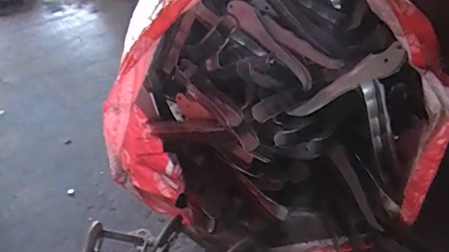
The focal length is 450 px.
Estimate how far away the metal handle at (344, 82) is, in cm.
43.4
